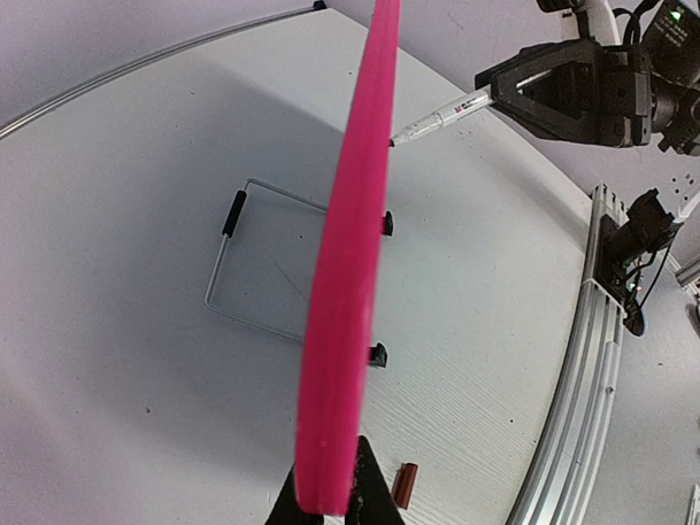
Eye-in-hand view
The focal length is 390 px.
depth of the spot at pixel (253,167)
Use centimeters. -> The depth is 43.7 cm.
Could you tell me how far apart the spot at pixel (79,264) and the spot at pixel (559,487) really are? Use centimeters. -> My estimate is 54.4 cm.
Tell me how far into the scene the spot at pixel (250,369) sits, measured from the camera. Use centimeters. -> Estimated at 32.0 cm.
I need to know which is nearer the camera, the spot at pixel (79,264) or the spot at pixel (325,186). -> The spot at pixel (79,264) is the nearer one.
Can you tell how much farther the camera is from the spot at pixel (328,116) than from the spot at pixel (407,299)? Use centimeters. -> The spot at pixel (328,116) is 11.9 cm farther back.
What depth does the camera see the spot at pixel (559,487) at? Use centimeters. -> Estimated at 34.1 cm.
